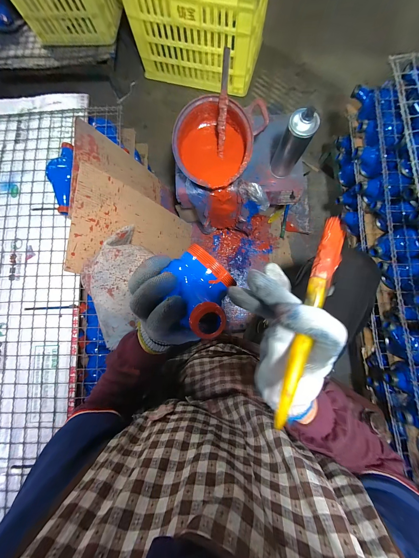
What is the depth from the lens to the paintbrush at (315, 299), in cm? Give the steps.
Opposite edges: (339, 218), (276, 428)
Actual size parallel to the image plane ≈ 17.8 cm
Size in pixels = √((339 − 276)² + (428 − 218)²) = 219 px
Focal length ≈ 200 px
Distance from the camera = focal length × actual size / size in pixels = 200 × 17.8 / 219 = 16.3 cm
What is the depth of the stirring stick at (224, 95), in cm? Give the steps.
Opposite edges: (227, 47), (218, 157)
Actual size parallel to the image plane ≈ 27.1 cm
Size in pixels = √((227 − 218)² + (157 − 47)²) = 110 px
Distance from the camera = focal length × actual size / size in pixels = 200 × 27.1 / 110 = 49.3 cm
